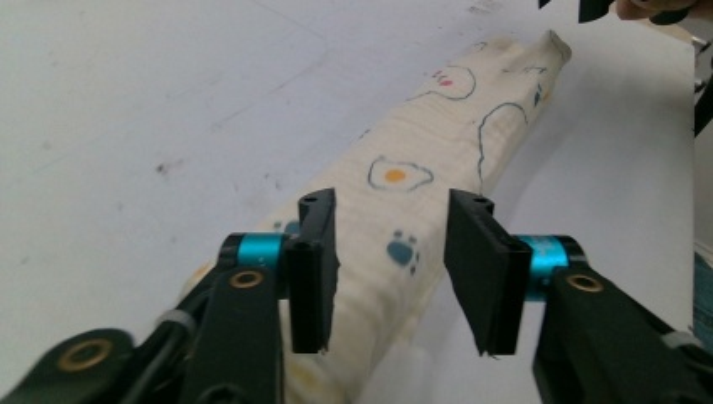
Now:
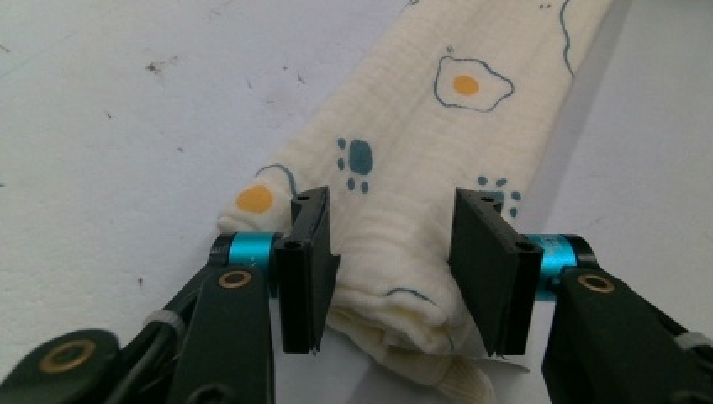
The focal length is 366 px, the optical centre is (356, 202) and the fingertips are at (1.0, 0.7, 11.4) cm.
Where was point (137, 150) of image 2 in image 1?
[138, 239]
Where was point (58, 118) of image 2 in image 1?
[78, 207]
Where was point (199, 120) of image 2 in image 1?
[192, 215]
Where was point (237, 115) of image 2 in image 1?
[223, 214]
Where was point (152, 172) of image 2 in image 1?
[148, 258]
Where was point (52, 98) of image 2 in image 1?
[77, 189]
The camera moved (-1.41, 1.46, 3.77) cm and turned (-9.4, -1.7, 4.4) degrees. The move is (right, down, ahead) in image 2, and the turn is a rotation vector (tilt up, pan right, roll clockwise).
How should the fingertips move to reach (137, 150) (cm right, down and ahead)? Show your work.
Match in image 1: (138, 239)
Lens distortion: small
Corrected for the turn = (138, 239) rotated by (9.4, 1.7, -4.4) degrees = (155, 195)
Disparity in y = 195 − 150 = 45 px
Pixels from centre = 195 − 202 = -7 px
Depth = (focal length × move down − pixels from centre × move ahead) / disparity = (366 × 1.46 − (-7) × 3.77) / 45 = (534.36 − (-26.39)) / 45 = 560.75 / 45 = 12.5 cm
Right of the camera = (x − centre x) × depth / focal length = (137 − 356) × 12.5 / 366 = -7.5 cm
Down from the camera = (y − centre y) × depth / focal length = (150 − 202) × 12.5 / 366 = -1.8 cm
From the fingertips = (right, down, depth) − fingertips = (-7.5, -1.8, 12.5) − (1.0, 0.7, 11.4) = (-8.5, -2.5, 1.1) cm
Would closing now pinch that exact spot? no
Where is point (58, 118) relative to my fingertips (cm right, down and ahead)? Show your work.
Match in image 1: (78, 207)
Lens distortion: small
Corrected for the turn = (78, 207) rotated by (9.4, 1.7, -4.4) degrees = (92, 168)
Disparity in y = 168 − 118 = 50 px
Pixels from centre = 168 − 202 = -34 px
Depth = (focal length × move down − pixels from centre × move ahead) / disparity = (366 × 1.46 − (-34) × 3.77) / 50 = (534.36 − (-128.18)) / 50 = 662.54 / 50 = 13.3 cm
Right of the camera ≈ -11.0 cm
Down from the camera ≈ -3.0 cm
From the fingertips = (right, down, depth) − fingertips = (-11.0, -3.0, 13.3) − (1.0, 0.7, 11.4) = (-12.0, -3.7, 1.9) cm
Would closing now pinch that exact spot? no
